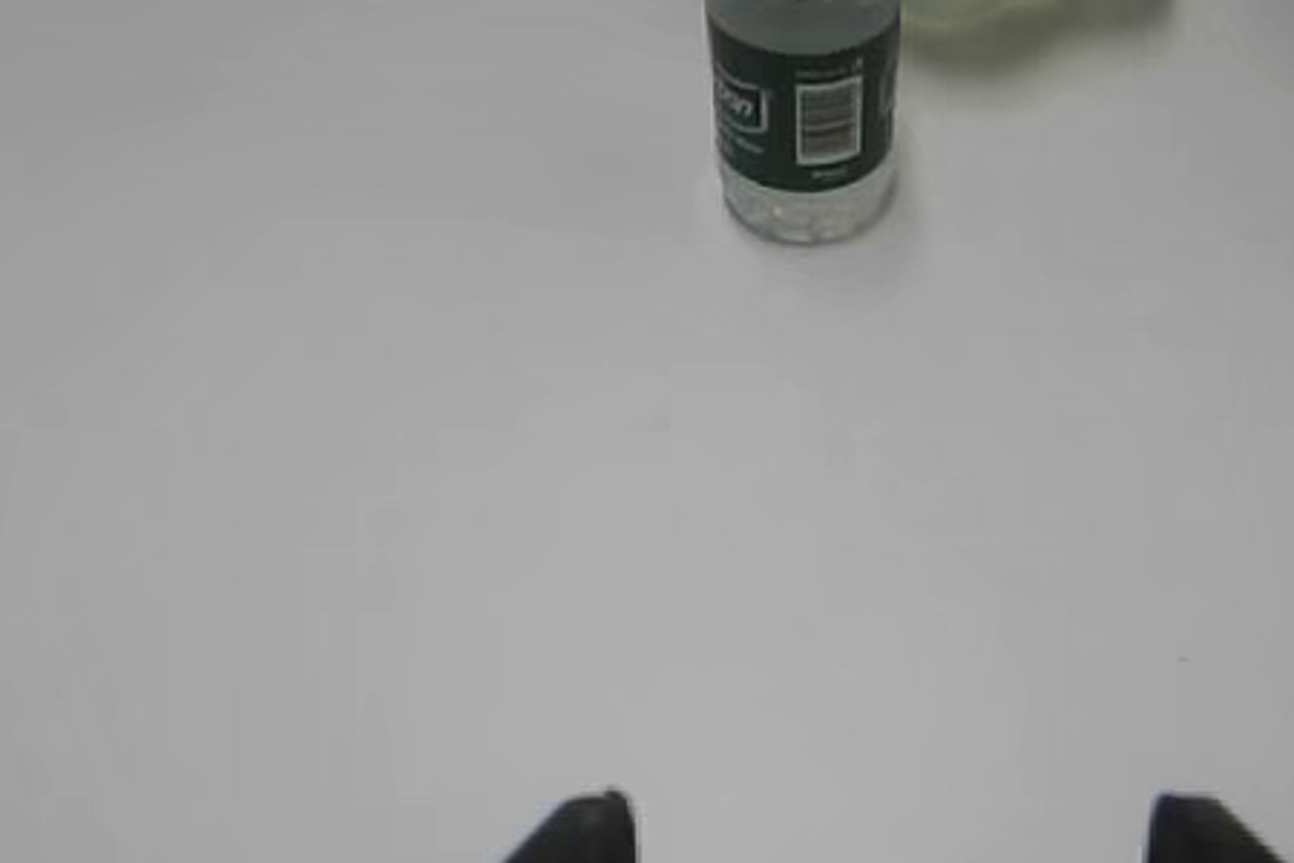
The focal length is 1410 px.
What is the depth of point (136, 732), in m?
0.365
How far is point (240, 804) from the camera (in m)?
0.355
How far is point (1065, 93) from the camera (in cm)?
51.5
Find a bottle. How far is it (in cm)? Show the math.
Position in the image: (800, 53)
Edge pixels: (711, 63), (898, 63)
Size in the image = 898 - 711 = 187 px
Actual size ~ 5.6 cm
Depth = focal length * actual size / size in the image = 1410 * 5.6 / 187 = 42.2 cm
